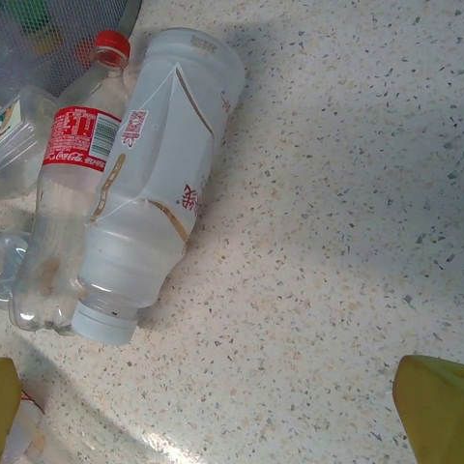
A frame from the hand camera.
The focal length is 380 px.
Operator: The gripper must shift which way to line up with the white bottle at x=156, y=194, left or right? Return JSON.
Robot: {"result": "left"}
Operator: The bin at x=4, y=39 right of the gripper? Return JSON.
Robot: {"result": false}
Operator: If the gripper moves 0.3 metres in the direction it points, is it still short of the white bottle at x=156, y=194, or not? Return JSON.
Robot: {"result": false}
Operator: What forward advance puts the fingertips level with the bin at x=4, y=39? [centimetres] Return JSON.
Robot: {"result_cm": 26.2}
